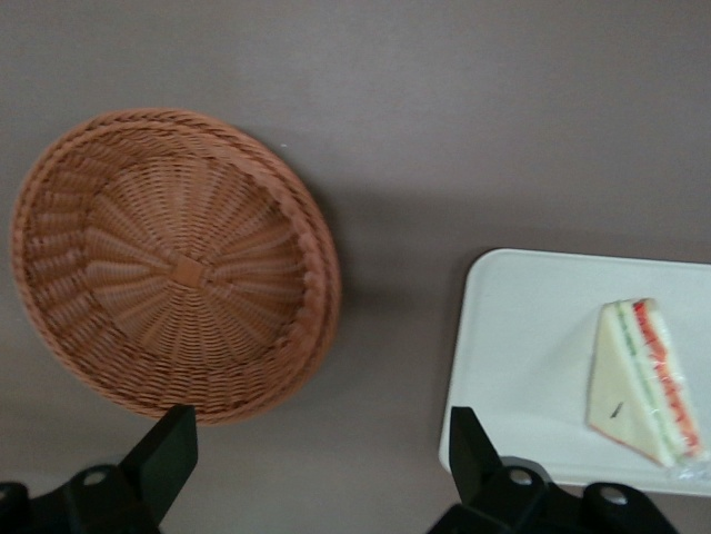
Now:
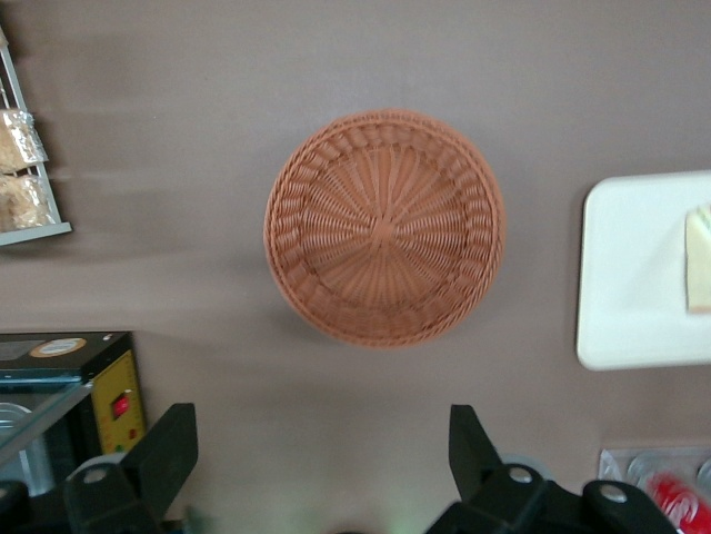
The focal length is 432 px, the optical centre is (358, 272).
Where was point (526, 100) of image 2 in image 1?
[401, 121]
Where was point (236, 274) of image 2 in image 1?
[6, 293]
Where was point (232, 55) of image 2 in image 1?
out of view
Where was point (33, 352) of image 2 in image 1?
out of view
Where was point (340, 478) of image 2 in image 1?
out of view
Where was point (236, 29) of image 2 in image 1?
out of view
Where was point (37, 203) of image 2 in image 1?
out of view
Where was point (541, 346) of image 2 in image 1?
[397, 438]
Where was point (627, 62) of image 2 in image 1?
[548, 90]
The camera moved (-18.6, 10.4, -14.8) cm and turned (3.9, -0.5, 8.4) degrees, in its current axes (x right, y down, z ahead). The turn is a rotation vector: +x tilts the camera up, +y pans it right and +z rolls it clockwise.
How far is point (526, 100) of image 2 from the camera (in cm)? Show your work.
Match in image 1: (401, 121)
Lens distortion: small
Without the rotation = (401, 121) rotated by (-3.9, 0.5, -8.4) degrees = (384, 148)
Disparity in x = 384 - 526 = -142 px
Pixels from centre = 384 - 358 = 26 px
Depth = (focal length × move right - pixels from centre × move ahead) / disparity = (432 × (-18.6) - 26 × (-14.8)) / (-142) = (-8035.2 - (-384.8)) / (-142) = -7650.4 / (-142) = 53.9 cm
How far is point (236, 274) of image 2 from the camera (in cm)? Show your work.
Match in image 1: (6, 293)
Lens distortion: small
Without the rotation = (6, 293) rotated by (-3.9, 0.5, -8.4) degrees = (18, 373)
Disparity in x = 18 - 236 = -218 px
Pixels from centre = 18 - 358 = -340 px
Depth = (focal length × move right - pixels from centre × move ahead) / disparity = (432 × (-18.6) - (-340) × (-14.8)) / (-218) = (-8035.2 - 5032) / (-218) = -13067.2 / (-218) = 59.9 cm
